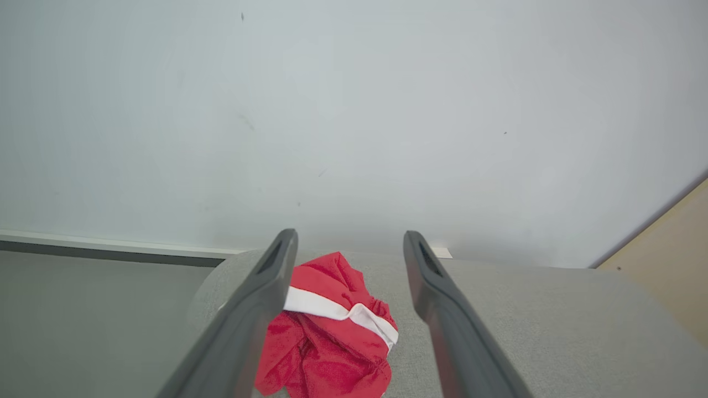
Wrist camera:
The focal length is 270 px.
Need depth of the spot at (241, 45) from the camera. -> roughly 15.6in
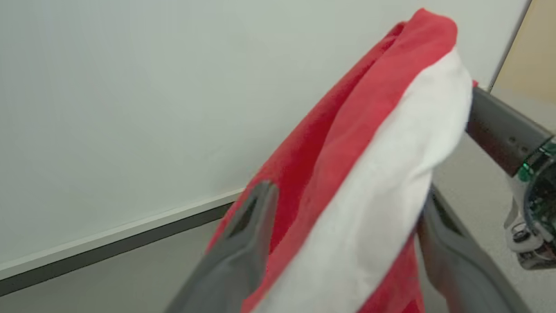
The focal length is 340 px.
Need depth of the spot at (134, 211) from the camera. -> roughly 28.7in
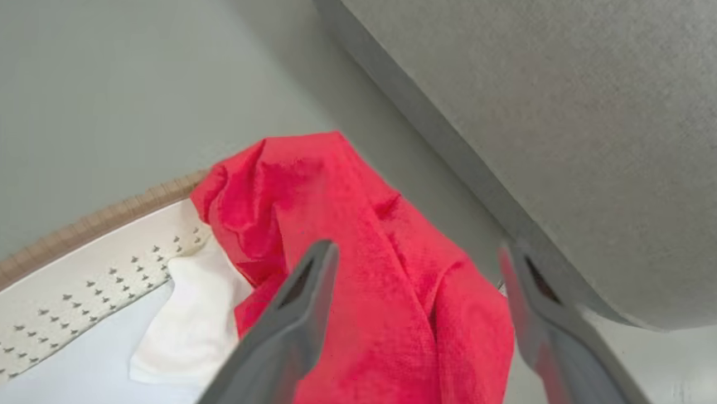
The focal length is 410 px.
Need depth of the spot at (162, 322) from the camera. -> roughly 11.0in
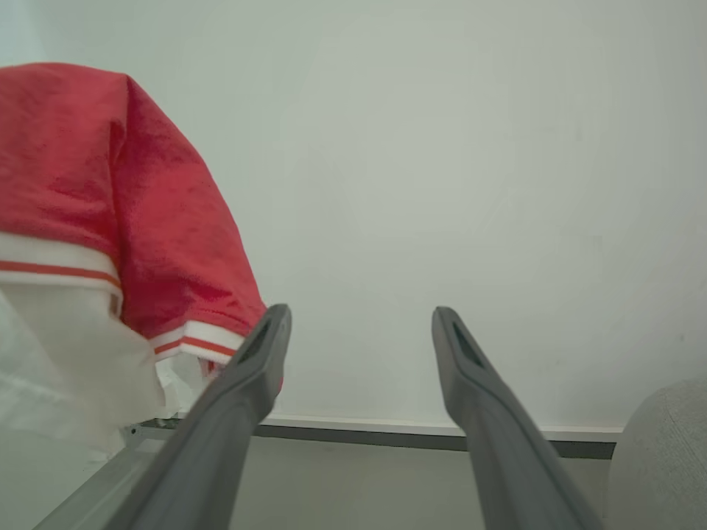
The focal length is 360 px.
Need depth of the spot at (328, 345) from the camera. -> roughly 30.3in
